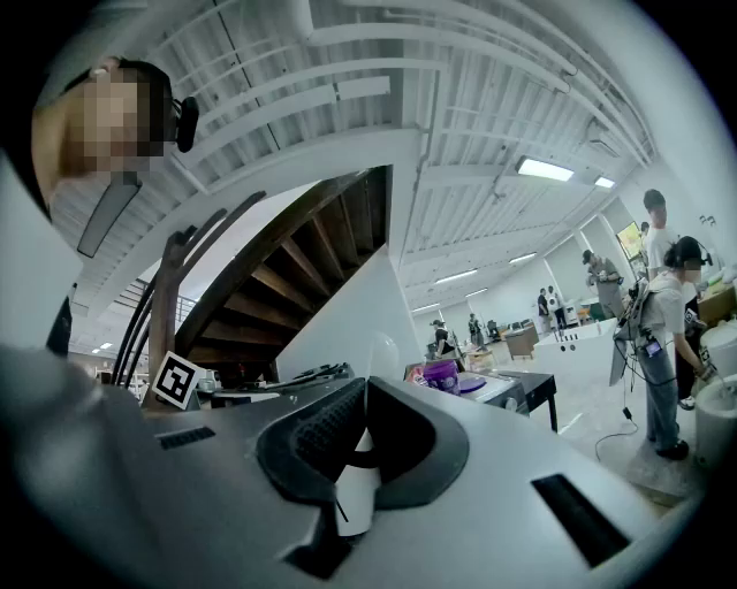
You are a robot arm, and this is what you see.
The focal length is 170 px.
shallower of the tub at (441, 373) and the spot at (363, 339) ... the tub at (441, 373)
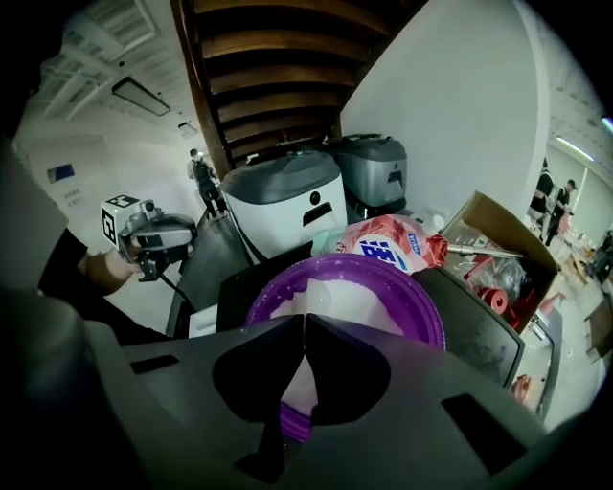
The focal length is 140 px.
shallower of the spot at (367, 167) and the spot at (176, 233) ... the spot at (176, 233)
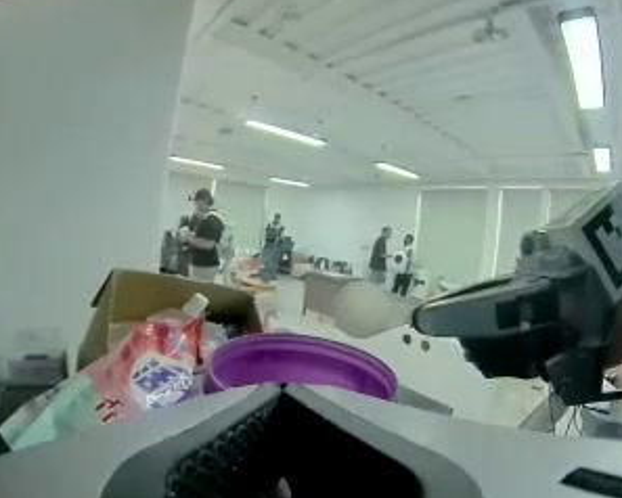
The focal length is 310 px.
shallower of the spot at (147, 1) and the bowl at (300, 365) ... the bowl at (300, 365)
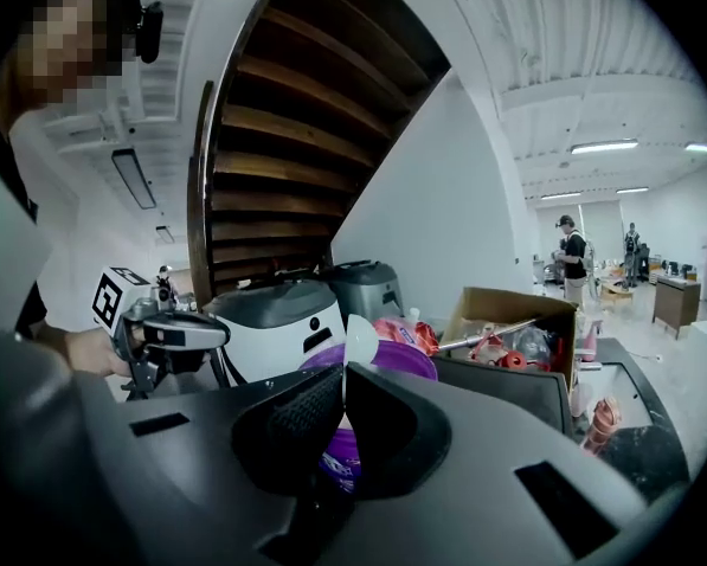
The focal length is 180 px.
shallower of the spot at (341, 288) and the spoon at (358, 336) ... the spoon at (358, 336)
